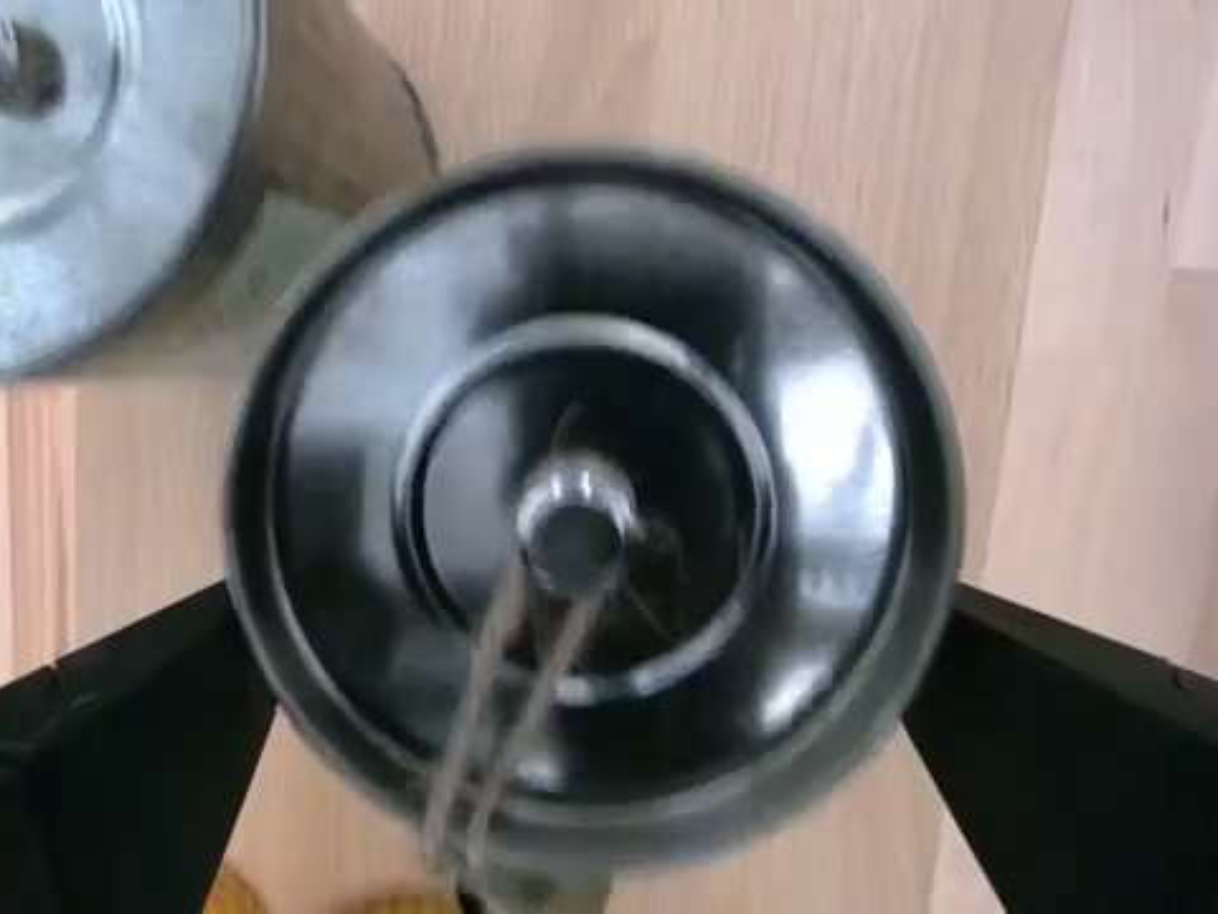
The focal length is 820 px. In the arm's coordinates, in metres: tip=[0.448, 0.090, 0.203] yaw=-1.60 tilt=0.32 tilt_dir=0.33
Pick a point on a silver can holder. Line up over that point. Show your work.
Silver can holder: at (569, 519)
Spot straight below the gripper: (590, 607)
Error right in the image ≈ -0.001 m
Error up in the image ≈ 0.015 m
Image right, in the arm's axes = (cos(yaw), sin(yaw)) = (cos(-1.60), sin(-1.60)) = (-0.029, -1.000)
Image up, in the arm's axes = (-sin(yaw), cos(yaw)) = (1.000, -0.029)
Move = error right × image right + error up × image up = -0.001 × (-0.029, -1.000) + 0.015 × (1.000, -0.029) = (0.015, 0.001) m
Target = tip + move = (0.448, 0.090) + (0.015, 0.001) = (0.463, 0.091) m
Length of the move = √(0.015² + 0.001²) = 0.015 m
Lined up before moving (within 0.02 m)? 0.015 < 0.02, so yes
